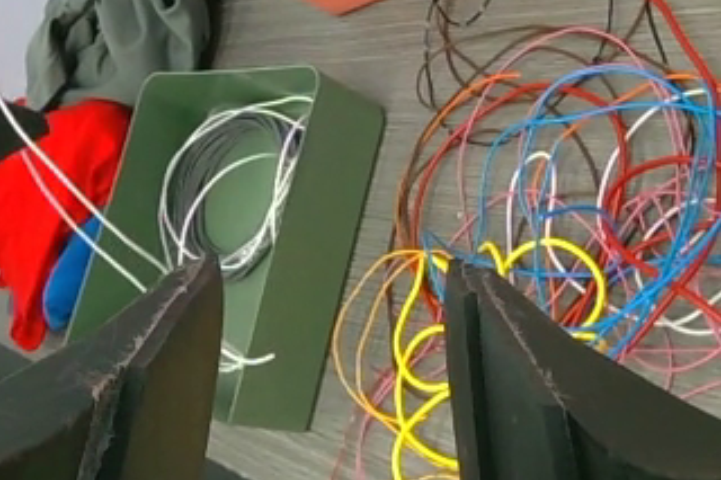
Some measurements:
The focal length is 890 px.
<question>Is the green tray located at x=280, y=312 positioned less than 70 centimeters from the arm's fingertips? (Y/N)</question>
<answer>Y</answer>
